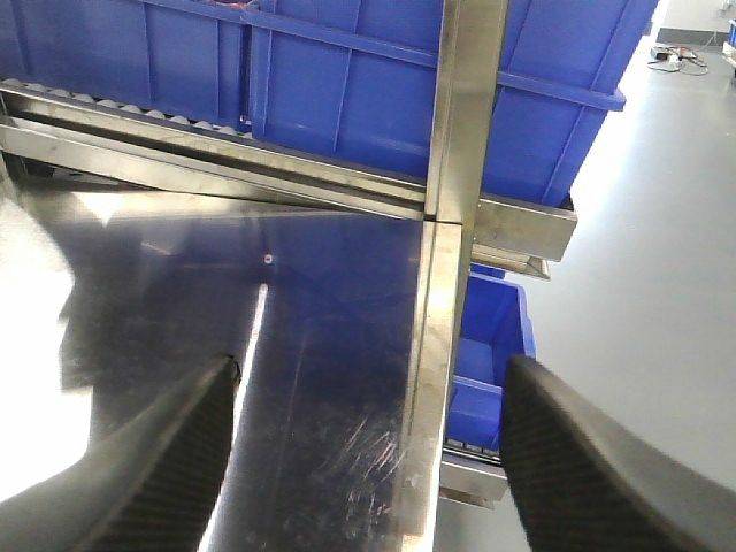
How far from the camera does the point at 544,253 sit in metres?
0.757

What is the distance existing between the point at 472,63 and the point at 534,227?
0.811 ft

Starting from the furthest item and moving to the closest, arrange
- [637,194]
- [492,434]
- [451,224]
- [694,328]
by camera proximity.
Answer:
[637,194], [694,328], [492,434], [451,224]

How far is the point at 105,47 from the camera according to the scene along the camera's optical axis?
2.611 feet

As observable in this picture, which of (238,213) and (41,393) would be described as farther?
(238,213)

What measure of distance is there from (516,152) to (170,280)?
0.451 meters

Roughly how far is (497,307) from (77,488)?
1.207 m

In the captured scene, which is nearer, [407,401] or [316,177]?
[407,401]

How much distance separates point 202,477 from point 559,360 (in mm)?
1529

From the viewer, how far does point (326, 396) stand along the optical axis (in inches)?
18.26

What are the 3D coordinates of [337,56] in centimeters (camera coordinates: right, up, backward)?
(-3.6, 24.9, -70.3)

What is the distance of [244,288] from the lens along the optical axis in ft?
1.900

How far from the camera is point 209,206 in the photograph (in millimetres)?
716

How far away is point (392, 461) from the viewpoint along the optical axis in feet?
1.359

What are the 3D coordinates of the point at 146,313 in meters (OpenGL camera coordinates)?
(-0.208, -0.052, -0.540)

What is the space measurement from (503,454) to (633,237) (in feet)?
7.046

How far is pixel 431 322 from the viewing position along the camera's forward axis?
54.6 centimetres

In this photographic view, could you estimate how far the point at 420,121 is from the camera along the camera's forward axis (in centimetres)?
73.1

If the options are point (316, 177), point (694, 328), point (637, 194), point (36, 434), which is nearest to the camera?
point (36, 434)

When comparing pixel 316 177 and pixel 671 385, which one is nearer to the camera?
pixel 316 177

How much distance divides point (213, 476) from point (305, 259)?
523 mm

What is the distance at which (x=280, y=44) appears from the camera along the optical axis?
2.321 ft

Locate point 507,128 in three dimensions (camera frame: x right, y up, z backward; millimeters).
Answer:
(178, 164, -719)
